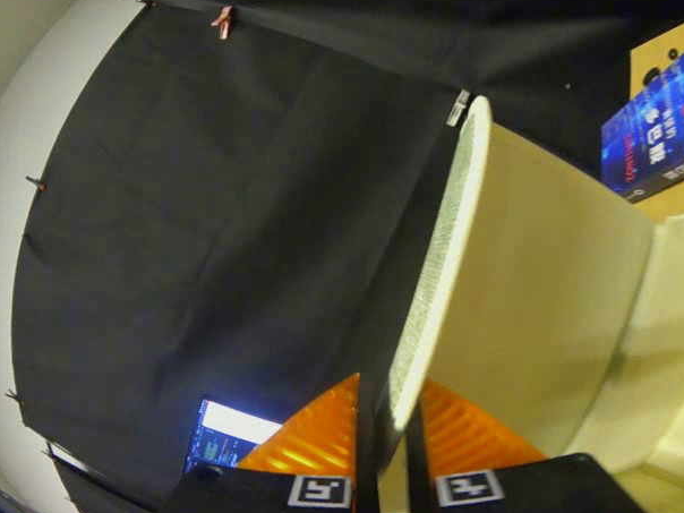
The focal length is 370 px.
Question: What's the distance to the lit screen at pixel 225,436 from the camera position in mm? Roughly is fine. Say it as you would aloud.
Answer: seven hundred fifty-eight millimetres

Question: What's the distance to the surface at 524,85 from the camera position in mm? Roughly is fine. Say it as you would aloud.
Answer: seven hundred fifteen millimetres

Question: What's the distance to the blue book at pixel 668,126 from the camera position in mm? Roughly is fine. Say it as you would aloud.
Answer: three hundred eight millimetres

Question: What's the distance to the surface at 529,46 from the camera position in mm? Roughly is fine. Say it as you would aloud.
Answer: six hundred two millimetres

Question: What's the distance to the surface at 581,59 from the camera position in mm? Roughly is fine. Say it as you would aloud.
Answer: five hundred sixty-five millimetres

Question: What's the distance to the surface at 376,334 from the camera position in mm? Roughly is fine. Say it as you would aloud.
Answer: eight hundred ninety-two millimetres

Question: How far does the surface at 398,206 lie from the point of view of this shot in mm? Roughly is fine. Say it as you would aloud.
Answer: eight hundred fifty-seven millimetres

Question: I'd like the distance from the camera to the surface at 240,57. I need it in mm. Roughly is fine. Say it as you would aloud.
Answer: eight hundred sixty-six millimetres

